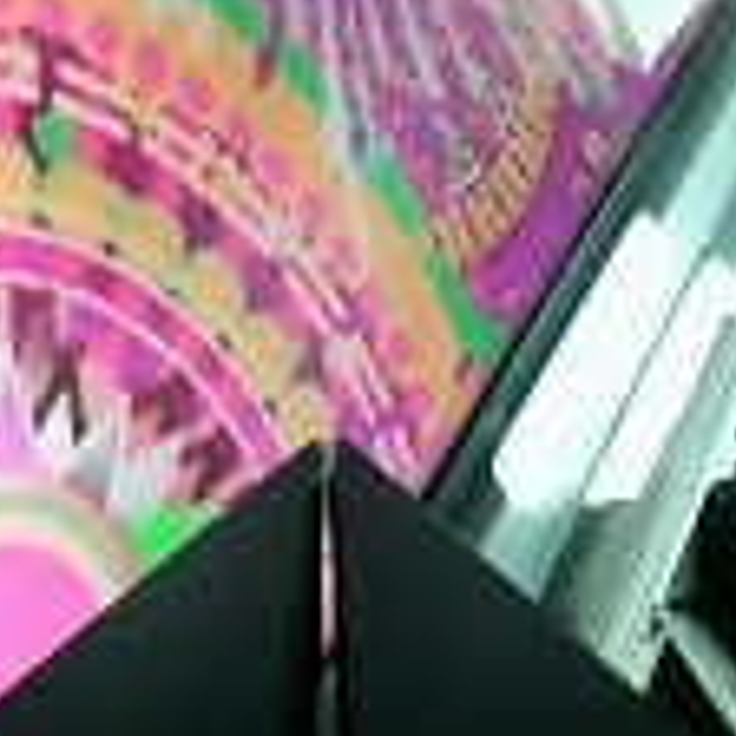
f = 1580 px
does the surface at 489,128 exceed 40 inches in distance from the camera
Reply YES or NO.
NO.

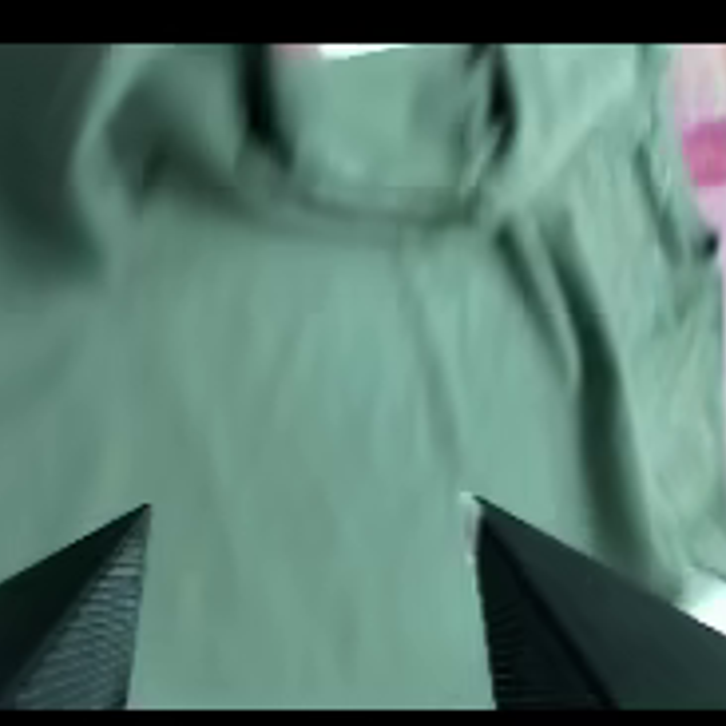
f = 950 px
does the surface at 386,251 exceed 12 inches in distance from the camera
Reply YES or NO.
YES.

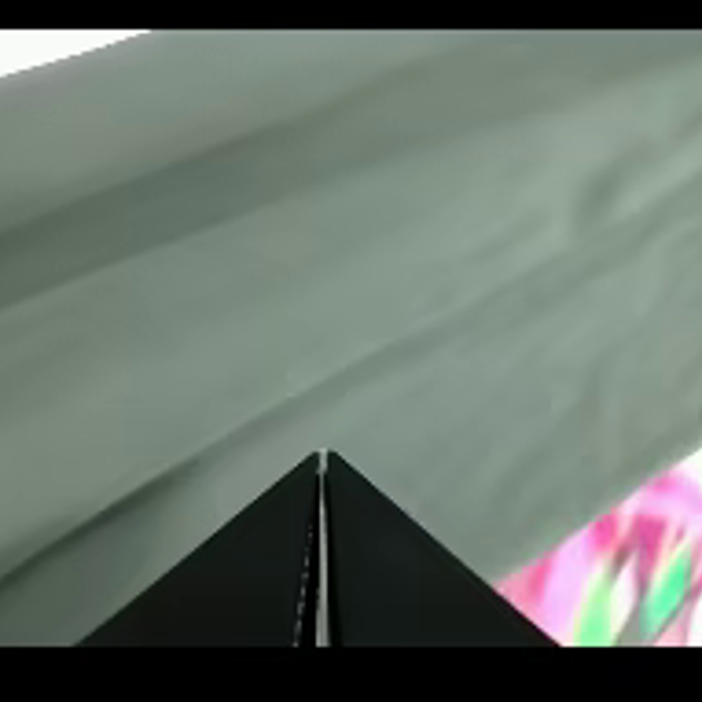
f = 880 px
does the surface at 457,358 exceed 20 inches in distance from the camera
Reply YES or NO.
NO.

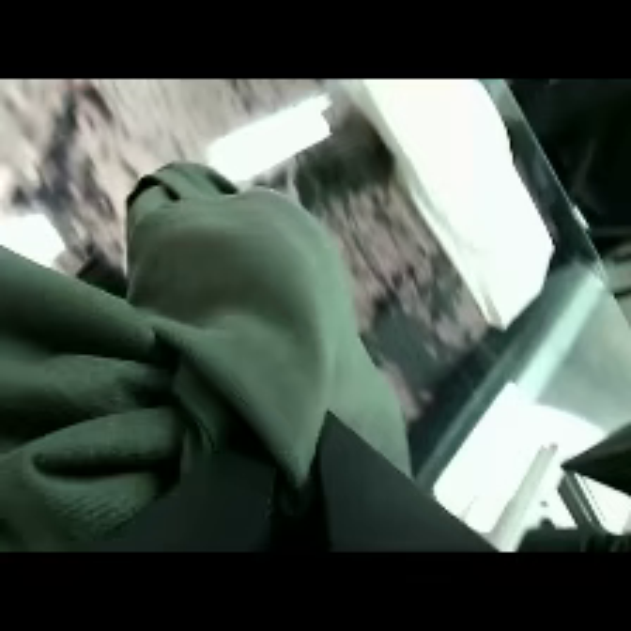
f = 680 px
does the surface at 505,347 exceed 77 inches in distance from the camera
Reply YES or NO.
NO.

